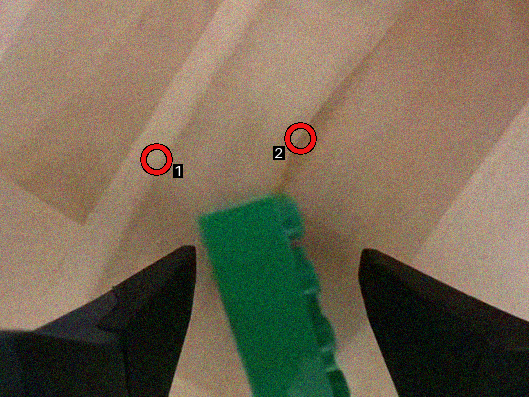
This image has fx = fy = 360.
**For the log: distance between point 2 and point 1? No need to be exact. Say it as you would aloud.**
five centimetres

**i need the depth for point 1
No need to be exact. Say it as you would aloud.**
twelve centimetres

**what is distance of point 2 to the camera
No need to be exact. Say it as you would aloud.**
twelve centimetres

